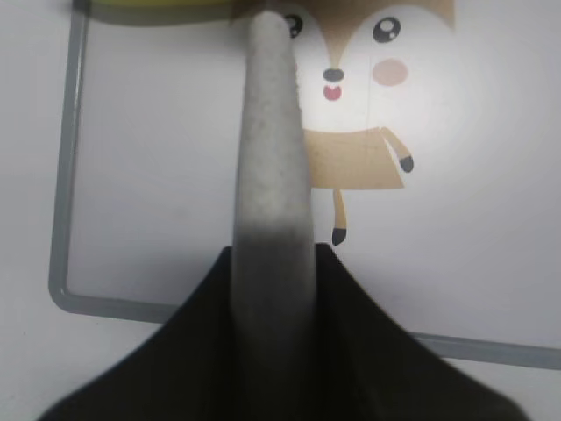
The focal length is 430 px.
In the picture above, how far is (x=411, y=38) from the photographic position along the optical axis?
0.170m

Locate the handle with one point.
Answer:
(270, 149)

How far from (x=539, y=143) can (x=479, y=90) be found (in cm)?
3.0

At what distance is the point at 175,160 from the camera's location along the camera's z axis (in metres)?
0.183

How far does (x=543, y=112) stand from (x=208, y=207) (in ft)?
0.444

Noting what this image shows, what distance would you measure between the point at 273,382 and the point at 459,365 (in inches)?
4.39

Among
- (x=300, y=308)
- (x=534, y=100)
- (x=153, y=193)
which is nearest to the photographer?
(x=300, y=308)

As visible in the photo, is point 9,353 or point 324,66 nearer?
point 324,66

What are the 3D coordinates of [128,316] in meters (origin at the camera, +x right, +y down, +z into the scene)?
(-0.066, 0.052, 0.186)

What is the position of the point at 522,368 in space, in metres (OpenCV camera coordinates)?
(0.092, 0.066, 0.165)

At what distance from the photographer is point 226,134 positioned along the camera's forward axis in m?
0.180

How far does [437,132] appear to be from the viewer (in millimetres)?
168

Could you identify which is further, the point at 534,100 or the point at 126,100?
the point at 126,100

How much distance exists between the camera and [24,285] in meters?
0.198

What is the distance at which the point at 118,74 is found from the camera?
0.188m

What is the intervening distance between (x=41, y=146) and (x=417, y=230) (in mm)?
168

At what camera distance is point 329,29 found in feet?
0.574

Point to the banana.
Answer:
(166, 2)

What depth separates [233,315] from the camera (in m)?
0.094
